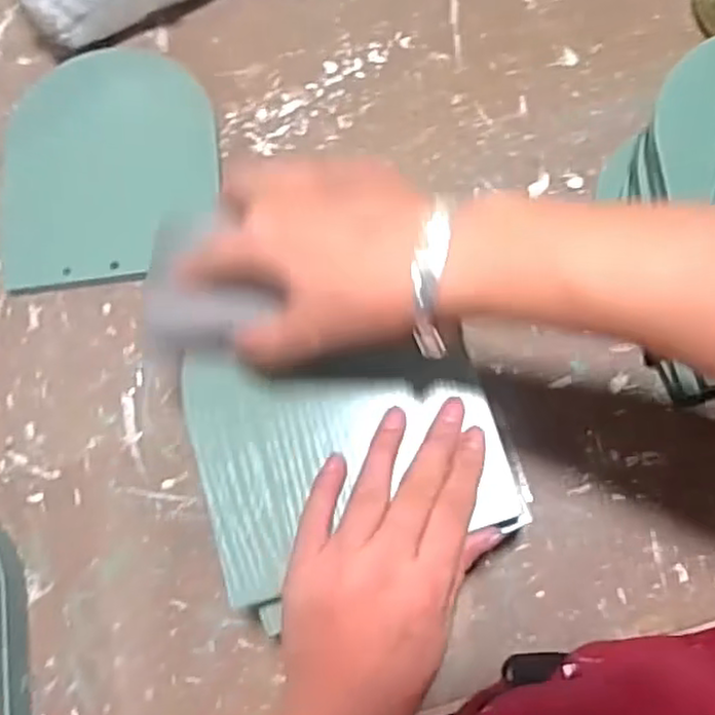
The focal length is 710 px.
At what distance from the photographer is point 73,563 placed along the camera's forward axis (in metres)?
0.46

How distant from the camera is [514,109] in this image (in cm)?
50.6

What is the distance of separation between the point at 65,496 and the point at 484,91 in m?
0.40

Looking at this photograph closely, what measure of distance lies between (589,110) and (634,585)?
0.33 metres

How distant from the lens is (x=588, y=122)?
1.632 ft

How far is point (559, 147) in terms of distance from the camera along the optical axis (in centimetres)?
49.6

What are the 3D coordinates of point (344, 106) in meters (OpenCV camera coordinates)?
(-0.006, -0.184, 0.521)

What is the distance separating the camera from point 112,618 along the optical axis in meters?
0.45

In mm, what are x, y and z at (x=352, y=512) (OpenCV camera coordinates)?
(0, 72, 331)

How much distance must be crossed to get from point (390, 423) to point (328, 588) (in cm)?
8.2

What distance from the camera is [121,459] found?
0.47m

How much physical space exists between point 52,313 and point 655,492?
41.8cm

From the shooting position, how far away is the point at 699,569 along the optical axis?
1.363ft

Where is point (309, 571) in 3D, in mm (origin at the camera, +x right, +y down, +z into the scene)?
(-19, 97, 321)

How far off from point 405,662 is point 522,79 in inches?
16.12

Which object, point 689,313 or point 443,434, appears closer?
point 689,313

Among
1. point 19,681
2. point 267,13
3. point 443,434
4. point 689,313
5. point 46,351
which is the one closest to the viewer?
point 689,313

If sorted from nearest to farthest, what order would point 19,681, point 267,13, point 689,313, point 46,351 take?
point 689,313 < point 19,681 < point 46,351 < point 267,13

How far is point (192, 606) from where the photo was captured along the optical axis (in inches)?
17.38

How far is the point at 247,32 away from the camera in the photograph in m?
0.55

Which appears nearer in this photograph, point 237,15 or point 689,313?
point 689,313

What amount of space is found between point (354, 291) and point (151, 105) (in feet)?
1.05
